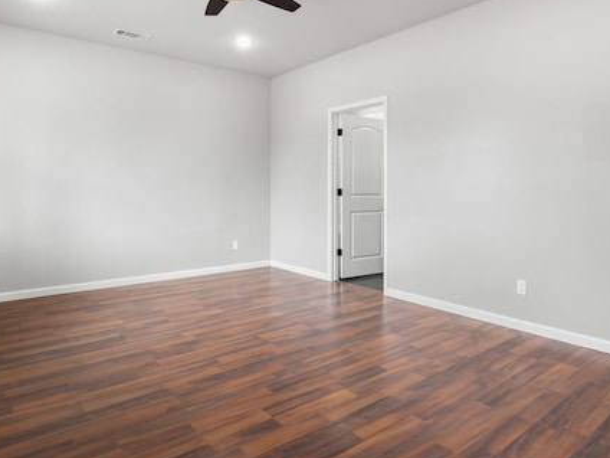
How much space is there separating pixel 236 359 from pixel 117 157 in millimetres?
3166

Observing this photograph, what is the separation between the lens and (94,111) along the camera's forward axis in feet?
15.5

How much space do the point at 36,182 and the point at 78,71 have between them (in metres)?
1.30

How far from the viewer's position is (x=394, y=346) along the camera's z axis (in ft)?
10.3

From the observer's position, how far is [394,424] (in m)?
2.11

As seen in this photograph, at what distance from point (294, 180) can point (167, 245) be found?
1.89 m

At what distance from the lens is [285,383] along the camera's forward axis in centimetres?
255

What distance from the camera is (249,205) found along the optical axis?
6.08 meters

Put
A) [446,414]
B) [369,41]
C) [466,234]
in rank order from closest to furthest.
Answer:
[446,414], [466,234], [369,41]

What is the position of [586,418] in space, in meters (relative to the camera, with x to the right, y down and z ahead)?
(1.40, 0.93, 2.17)

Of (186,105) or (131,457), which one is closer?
(131,457)

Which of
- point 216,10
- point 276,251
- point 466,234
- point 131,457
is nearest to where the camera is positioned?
point 131,457

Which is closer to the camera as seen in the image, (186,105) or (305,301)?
(305,301)

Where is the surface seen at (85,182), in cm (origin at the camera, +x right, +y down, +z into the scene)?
(-248, -54, 475)

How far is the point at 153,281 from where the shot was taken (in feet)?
17.3

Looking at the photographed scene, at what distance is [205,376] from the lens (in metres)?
2.66

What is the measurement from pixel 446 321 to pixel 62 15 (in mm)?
4546

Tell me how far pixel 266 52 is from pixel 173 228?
98.0 inches

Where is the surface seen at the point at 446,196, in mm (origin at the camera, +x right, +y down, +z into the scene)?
(1346, -317, 3983)

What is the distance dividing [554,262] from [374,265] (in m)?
2.76

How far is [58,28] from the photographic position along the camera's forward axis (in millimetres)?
4227

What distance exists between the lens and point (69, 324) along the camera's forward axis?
3.64 metres

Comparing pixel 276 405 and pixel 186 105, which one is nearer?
pixel 276 405
